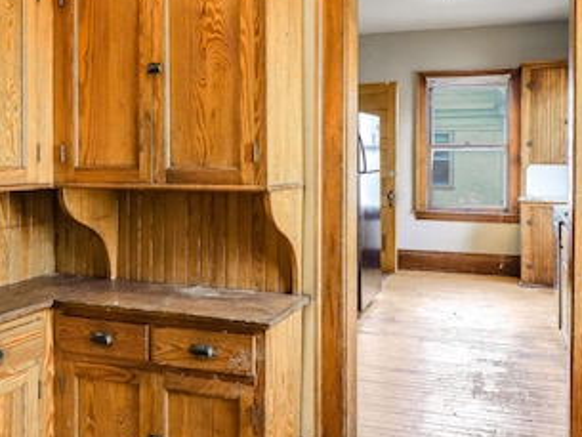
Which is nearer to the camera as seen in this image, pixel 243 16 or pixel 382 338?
pixel 243 16

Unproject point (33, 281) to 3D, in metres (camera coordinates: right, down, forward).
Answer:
(-1.12, 0.26, 2.53)

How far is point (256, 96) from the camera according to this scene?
1872 mm

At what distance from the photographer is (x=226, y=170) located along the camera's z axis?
76.9 inches

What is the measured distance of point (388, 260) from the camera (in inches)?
241

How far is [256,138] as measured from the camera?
1.89m

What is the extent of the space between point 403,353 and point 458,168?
9.55 ft

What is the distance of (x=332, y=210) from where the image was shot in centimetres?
214

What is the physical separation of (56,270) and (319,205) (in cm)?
136

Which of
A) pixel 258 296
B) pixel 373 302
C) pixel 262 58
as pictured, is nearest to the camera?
pixel 262 58

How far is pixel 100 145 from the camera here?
7.09ft

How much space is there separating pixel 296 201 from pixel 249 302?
0.42m

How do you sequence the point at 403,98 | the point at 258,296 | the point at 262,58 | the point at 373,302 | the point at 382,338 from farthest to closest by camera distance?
the point at 403,98 > the point at 373,302 > the point at 382,338 > the point at 258,296 > the point at 262,58

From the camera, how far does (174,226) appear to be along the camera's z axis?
240cm

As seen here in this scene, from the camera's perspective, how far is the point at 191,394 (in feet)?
6.61

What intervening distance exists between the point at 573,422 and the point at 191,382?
4.31 ft

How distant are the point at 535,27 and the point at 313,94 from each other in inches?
170

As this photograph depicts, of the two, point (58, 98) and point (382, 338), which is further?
point (382, 338)

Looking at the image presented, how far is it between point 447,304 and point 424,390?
5.82 feet

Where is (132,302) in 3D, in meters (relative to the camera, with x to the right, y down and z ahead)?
(-0.58, 0.30, 2.12)

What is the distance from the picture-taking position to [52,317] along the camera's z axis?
2209 millimetres

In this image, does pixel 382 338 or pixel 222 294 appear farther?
pixel 382 338

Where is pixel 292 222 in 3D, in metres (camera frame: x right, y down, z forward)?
(0.01, 0.01, 2.11)
